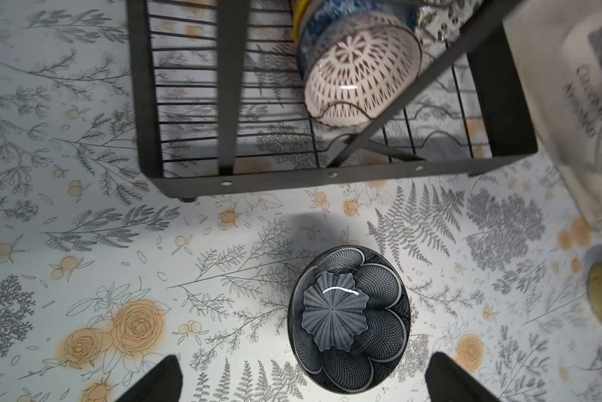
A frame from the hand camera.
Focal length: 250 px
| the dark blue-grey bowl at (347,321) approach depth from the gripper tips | 125mm |
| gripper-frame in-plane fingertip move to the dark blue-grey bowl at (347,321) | 46mm right / 114mm down |
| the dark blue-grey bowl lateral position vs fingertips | 46mm right |
